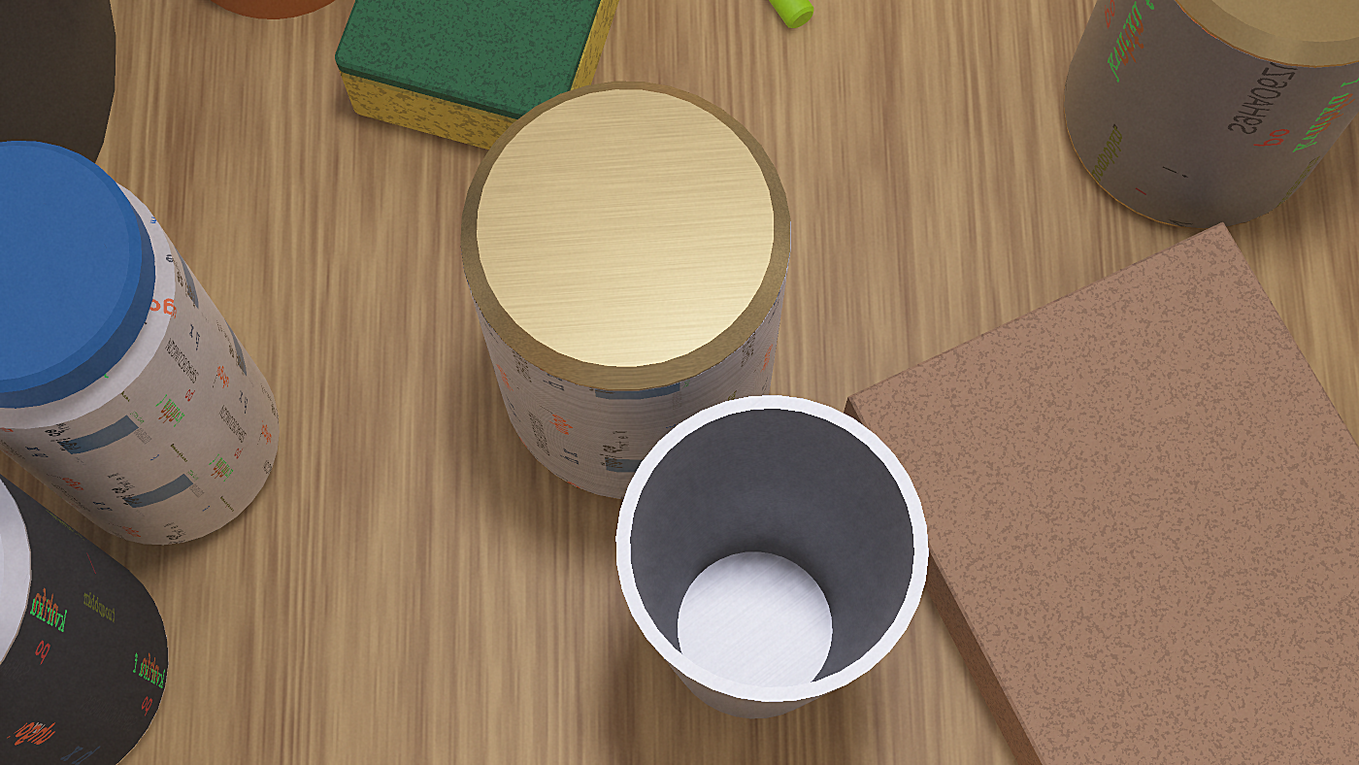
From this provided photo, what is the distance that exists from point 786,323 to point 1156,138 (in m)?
0.111

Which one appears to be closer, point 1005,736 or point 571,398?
point 571,398

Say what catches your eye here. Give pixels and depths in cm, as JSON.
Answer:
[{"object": "cup", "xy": [771, 552], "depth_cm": 51.9}]

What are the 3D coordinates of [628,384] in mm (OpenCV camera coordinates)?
(-11, 1, 426)

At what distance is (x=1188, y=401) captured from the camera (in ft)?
1.662

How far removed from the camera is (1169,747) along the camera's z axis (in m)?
0.480

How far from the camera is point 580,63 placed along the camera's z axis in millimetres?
537

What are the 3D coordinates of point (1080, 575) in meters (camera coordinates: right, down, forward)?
(0.101, 0.049, 0.493)

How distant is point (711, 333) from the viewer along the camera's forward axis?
0.426 metres

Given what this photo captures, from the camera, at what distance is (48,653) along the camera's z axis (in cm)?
41.9

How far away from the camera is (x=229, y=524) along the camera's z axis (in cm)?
52.6

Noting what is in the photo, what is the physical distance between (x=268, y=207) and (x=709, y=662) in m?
0.179

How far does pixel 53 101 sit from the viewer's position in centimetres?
51.7

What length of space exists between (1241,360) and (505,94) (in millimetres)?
207

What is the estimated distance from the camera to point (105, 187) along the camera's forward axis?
1.325 feet

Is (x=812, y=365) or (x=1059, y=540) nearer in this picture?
(x=1059, y=540)

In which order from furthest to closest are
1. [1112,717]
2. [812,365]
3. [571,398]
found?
1. [812,365]
2. [1112,717]
3. [571,398]

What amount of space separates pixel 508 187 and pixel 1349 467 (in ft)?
0.753
